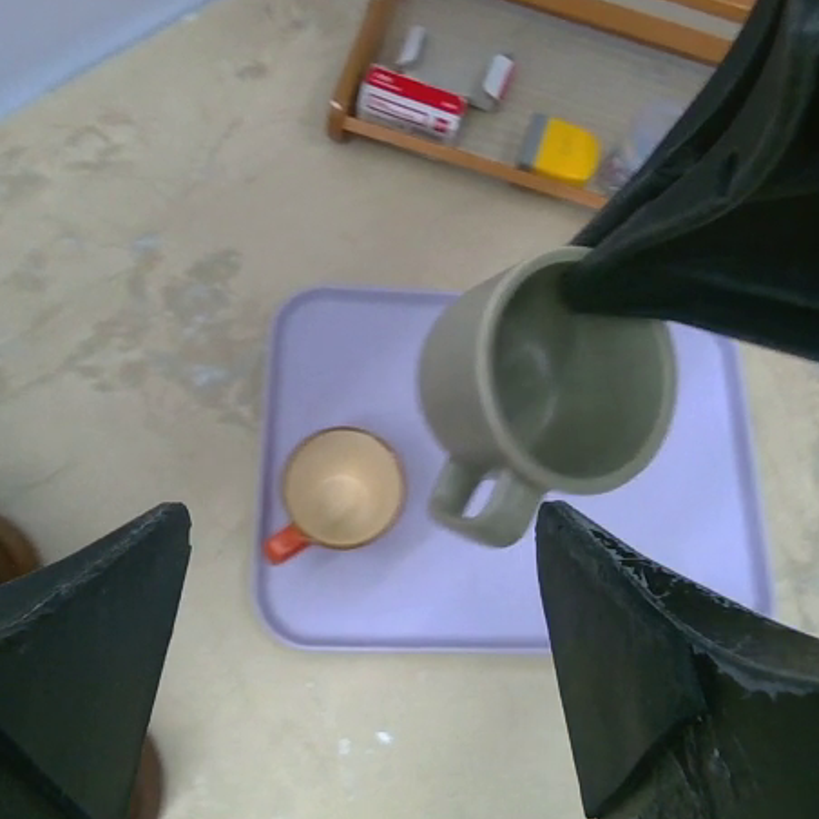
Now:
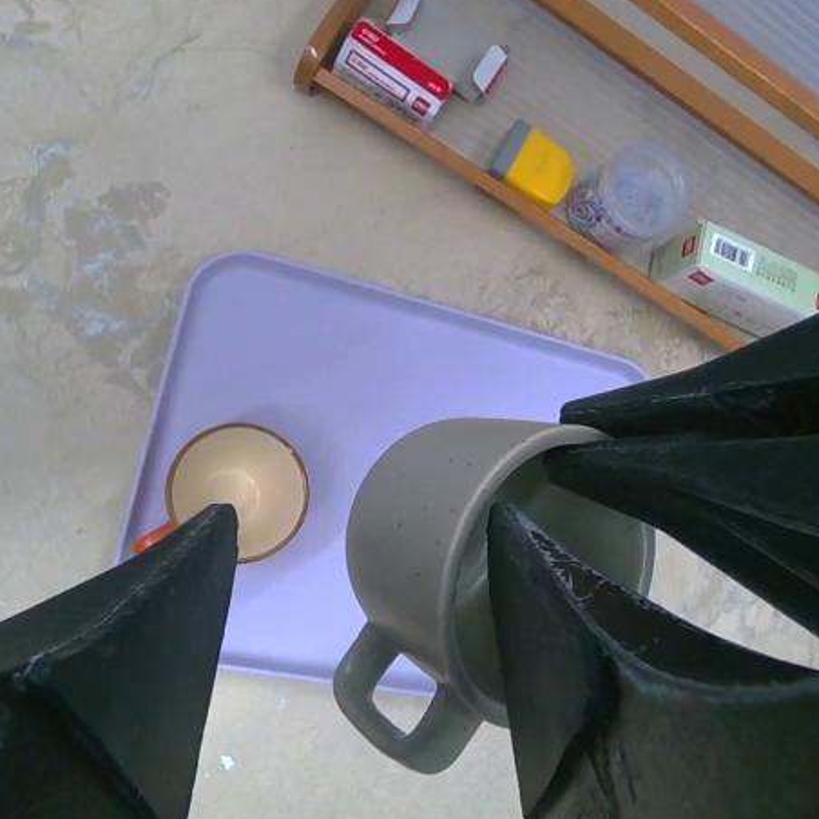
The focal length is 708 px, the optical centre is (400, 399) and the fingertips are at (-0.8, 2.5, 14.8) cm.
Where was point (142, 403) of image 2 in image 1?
[251, 433]
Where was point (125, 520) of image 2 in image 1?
[255, 537]
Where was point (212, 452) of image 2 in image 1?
[314, 460]
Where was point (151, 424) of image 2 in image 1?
[262, 449]
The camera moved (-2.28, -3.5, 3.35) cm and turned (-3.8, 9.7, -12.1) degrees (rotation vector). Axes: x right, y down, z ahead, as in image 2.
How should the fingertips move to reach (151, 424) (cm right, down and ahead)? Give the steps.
Same point in image 1: (262, 449)
Lens distortion: small
Corrected for the turn = (262, 449) rotated by (3.8, -9.7, 12.1) degrees = (130, 359)
Shift in y = 359 − 424 = -65 px
Pixels from centre = 359 − 399 = -40 px
Depth = (focal length × move down − pixels from centre × move ahead) ÷ shift = (708 × (-3.5) − (-40) × 3.35) ÷ (-65) = (-2478 − (-134)) ÷ (-65) = -2344 ÷ (-65) = 36.1 cm
Right of the camera = (x − centre x) × depth ÷ focal length = (151 − 400) × 36.1 ÷ 708 = -12.7 cm
Down from the camera = (y − centre y) × depth ÷ focal length = (424 − 399) × 36.1 ÷ 708 = 1.3 cm
From the fingertips = (right, down, depth) − fingertips = (-12.7, 1.3, 36.1) − (-0.8, 2.5, 14.8) = (-11.9, -1.2, 21.3) cm
Between the fingers? no
